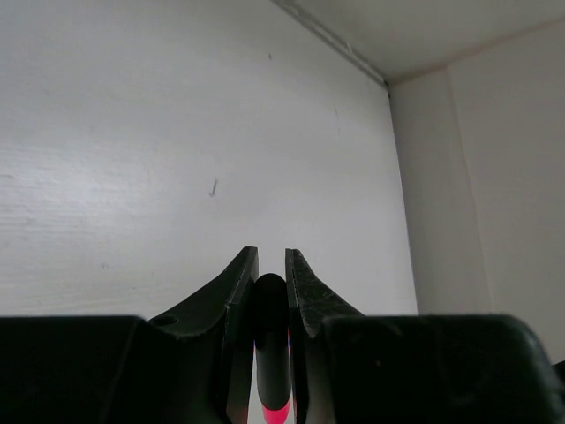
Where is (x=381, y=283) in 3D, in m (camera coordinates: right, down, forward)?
(0.172, 0.119, 0.612)

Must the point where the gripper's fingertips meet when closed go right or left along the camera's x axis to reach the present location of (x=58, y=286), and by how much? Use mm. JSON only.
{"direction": "left", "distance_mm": 141}

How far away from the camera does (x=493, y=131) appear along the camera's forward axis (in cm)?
71.6

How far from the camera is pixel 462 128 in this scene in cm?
75.7

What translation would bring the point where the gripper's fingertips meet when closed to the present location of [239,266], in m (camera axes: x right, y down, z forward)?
(-0.010, 0.001, -0.031)

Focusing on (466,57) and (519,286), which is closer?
(519,286)

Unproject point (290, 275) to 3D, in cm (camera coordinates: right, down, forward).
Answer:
(0.2, 1.8, 10.8)

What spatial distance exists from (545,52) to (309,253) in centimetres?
63.0

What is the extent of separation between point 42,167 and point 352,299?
425mm

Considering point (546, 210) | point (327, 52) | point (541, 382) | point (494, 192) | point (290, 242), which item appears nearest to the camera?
point (541, 382)

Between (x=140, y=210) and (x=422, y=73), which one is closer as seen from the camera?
(x=140, y=210)

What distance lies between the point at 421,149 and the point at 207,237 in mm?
655

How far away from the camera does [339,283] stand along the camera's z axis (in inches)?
19.54

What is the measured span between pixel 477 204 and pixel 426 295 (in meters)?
0.235

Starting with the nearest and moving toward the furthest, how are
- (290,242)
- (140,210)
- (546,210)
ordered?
(140,210), (290,242), (546,210)

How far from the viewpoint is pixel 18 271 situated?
0.207 meters

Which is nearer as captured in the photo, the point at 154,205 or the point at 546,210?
the point at 154,205

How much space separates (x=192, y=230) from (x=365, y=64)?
1.884 ft

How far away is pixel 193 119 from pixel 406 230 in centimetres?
56.6

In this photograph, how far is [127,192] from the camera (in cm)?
26.8

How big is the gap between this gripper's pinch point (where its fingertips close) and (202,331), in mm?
91

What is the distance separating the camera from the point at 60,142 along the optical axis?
0.235 m

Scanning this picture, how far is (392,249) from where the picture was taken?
2.207ft

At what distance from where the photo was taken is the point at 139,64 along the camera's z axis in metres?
0.292

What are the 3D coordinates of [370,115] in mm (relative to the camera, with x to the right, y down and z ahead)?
(170, -202, 686)

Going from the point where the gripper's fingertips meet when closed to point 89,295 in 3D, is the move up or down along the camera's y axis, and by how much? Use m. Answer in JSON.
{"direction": "down", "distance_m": 0.038}

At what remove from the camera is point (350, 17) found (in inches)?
23.19
